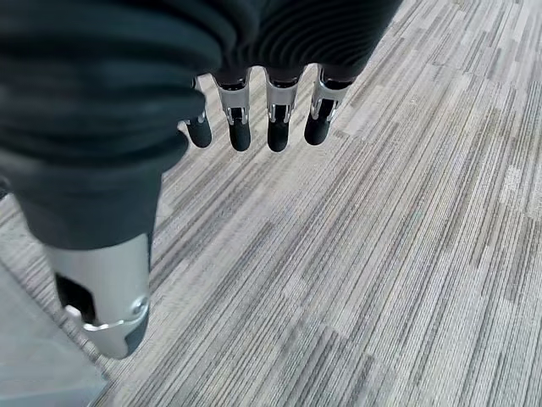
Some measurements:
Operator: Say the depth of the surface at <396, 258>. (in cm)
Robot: 53.9 centimetres.
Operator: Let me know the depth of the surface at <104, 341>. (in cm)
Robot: 6.8 centimetres.
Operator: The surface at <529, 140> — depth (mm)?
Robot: 666 millimetres.
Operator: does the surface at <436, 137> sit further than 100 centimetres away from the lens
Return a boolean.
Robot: False
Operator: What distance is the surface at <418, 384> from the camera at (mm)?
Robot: 438 millimetres.
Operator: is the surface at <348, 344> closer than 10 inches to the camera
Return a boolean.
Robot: False
